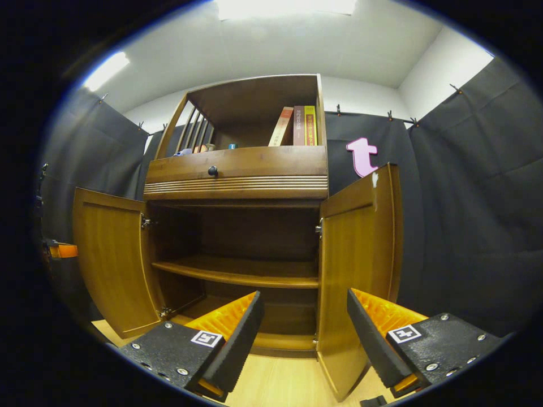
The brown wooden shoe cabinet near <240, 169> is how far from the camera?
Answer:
Somewhere near 44 cm.
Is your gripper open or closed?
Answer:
Your gripper is open.
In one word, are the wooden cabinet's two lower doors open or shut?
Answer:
Open
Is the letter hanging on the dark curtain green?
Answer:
No, the letter is pink.
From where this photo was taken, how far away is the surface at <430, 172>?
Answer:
It's roughly 73 cm from the lens.
